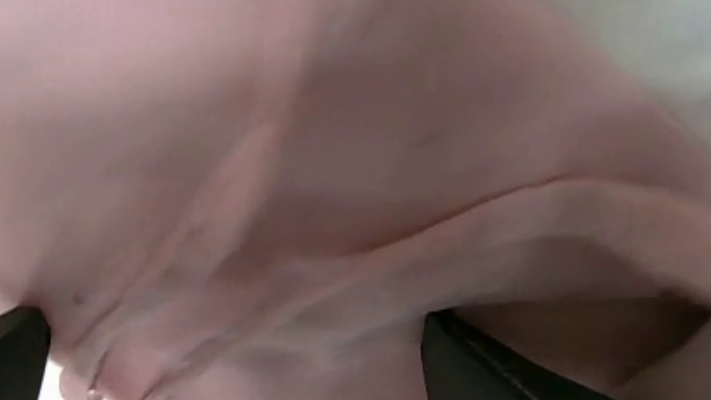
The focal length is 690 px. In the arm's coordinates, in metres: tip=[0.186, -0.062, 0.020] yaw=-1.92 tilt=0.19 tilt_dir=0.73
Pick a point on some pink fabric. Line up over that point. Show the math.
Pink fabric: at (188, 80)
Where the gripper would land: (230, 325)
Offset right in the image ≈ -0.005 m
Offset up in the image ≈ 0.059 m
Image right, in the arm's axes = (cos(yaw), sin(yaw)) = (cos(-1.92), sin(-1.92)) = (-0.342, -0.940)
Image up, in the arm's axes = (-sin(yaw), cos(yaw)) = (0.940, -0.342)
Move = offset right * image right + offset up * image up = -0.005 * (-0.342, -0.940) + 0.059 * (0.940, -0.342) = (0.057, -0.015) m
Goal = tip + move = (0.186, -0.062) + (0.057, -0.015) = (0.243, -0.077) m
Length of the move = sqrt(0.057^2 + (-0.015)^2) = 0.059 m
Lined up before moving (within 0.02 m)? 0.059 >= 0.02, so no
